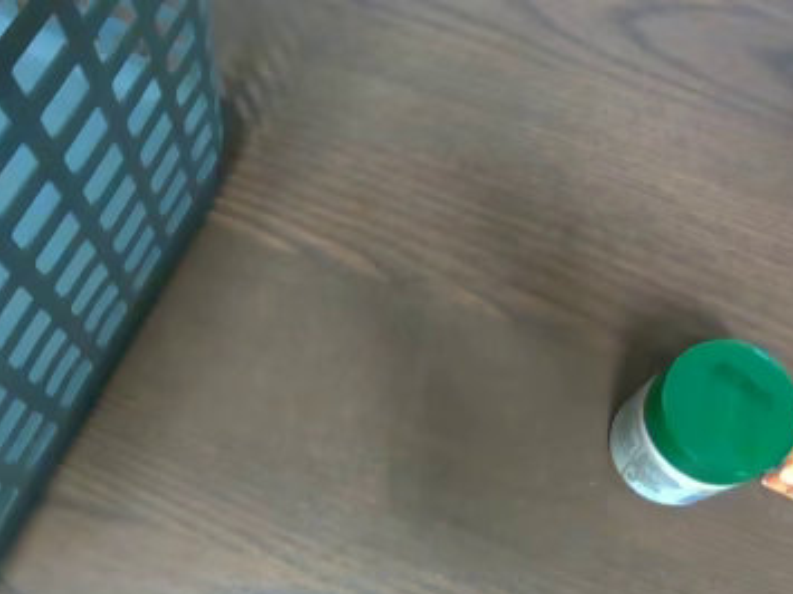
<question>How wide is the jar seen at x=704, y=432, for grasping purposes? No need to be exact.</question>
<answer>Approximately 6 cm.</answer>
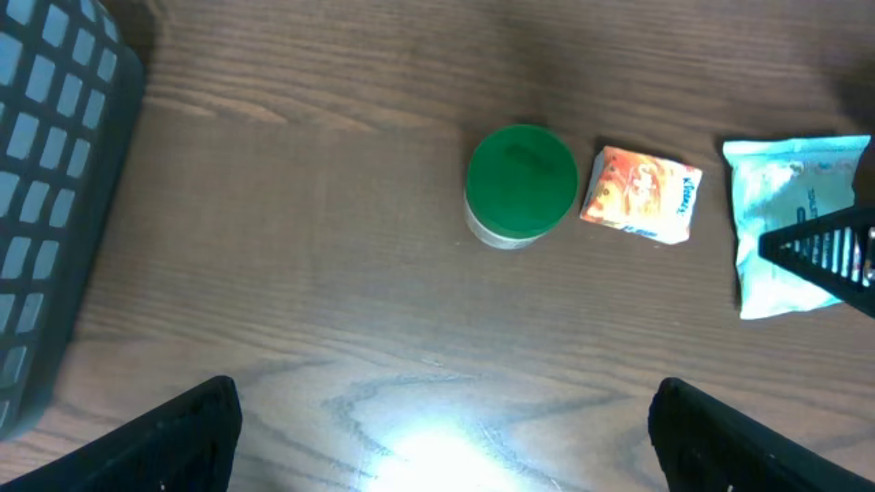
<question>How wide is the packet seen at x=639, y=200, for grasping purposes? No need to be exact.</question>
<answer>Approximately 7 cm.</answer>
